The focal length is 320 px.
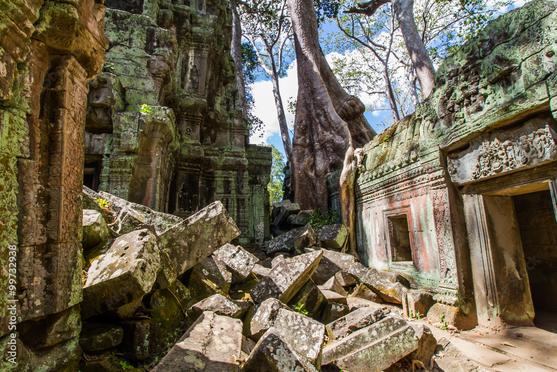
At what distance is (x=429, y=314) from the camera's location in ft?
12.5

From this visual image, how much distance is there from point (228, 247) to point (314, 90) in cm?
738

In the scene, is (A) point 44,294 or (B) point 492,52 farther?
(B) point 492,52

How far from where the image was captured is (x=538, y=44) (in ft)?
9.68

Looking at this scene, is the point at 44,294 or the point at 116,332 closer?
the point at 44,294

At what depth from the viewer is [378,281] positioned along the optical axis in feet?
14.5

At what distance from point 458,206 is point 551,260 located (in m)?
1.78

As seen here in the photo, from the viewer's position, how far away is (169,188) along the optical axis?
7195 mm

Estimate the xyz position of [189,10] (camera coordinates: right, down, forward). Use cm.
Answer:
(-218, -427, 776)

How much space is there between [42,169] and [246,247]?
6376 millimetres

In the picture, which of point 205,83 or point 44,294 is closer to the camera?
point 44,294

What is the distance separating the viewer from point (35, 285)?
1.64m

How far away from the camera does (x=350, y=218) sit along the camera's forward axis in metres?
6.79

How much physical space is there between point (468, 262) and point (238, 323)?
279 cm

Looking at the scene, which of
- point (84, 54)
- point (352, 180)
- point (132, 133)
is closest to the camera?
point (84, 54)

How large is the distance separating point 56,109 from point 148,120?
3.38 metres

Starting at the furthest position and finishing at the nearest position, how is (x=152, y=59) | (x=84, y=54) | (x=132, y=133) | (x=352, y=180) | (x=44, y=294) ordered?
(x=352, y=180) > (x=152, y=59) > (x=132, y=133) > (x=84, y=54) > (x=44, y=294)

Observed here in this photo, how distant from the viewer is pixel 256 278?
4348 millimetres

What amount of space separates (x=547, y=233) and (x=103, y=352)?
5.38 metres

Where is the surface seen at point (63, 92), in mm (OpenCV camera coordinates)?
(-1258, -548, 1862)

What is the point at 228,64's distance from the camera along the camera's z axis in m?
9.94

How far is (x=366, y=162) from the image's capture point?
21.7 ft

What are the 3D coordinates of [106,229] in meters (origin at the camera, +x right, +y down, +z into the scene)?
(-1.46, 0.37, 2.70)
